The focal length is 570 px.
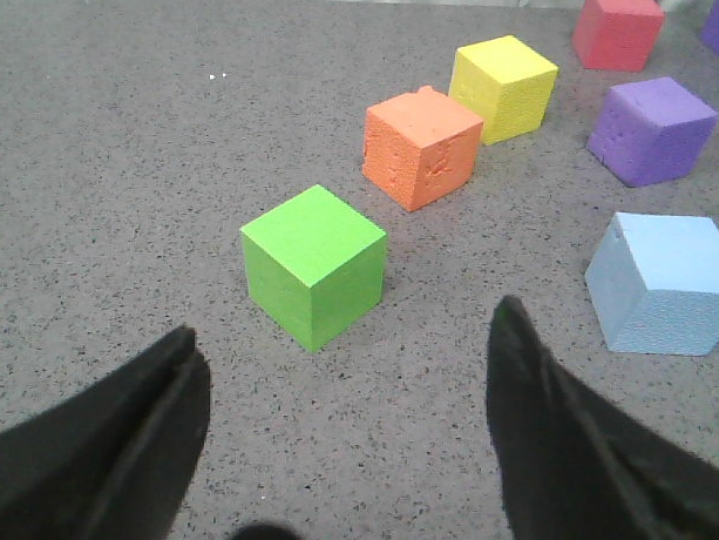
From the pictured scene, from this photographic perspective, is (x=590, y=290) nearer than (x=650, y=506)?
No

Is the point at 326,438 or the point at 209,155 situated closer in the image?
the point at 326,438

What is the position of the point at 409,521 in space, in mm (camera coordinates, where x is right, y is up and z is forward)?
(24, -120, 284)

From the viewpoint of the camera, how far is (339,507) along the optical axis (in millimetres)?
287

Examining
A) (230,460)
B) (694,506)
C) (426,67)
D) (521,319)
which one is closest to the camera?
(694,506)

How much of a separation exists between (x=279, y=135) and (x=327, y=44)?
17.0 cm

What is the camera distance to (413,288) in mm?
380

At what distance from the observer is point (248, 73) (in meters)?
0.55

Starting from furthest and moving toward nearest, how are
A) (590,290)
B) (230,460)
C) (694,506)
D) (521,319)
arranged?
(590,290)
(230,460)
(521,319)
(694,506)

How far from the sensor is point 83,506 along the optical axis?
0.07 m

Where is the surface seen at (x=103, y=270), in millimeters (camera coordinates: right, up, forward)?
(-167, 0, 380)

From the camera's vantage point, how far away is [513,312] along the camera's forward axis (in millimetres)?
110

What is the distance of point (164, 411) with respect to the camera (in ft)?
0.30

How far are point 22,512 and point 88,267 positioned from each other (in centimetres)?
34.9

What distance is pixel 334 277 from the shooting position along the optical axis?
312 mm

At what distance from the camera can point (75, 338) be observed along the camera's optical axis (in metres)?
0.34

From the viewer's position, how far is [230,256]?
1.287 ft

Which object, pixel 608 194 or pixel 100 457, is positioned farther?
pixel 608 194

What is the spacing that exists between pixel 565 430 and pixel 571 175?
0.42 metres

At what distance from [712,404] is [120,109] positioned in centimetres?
49.5

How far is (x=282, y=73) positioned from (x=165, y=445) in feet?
1.68

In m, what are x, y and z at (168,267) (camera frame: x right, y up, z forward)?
(-0.127, 0.002, 0.384)

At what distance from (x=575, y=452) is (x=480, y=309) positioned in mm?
291
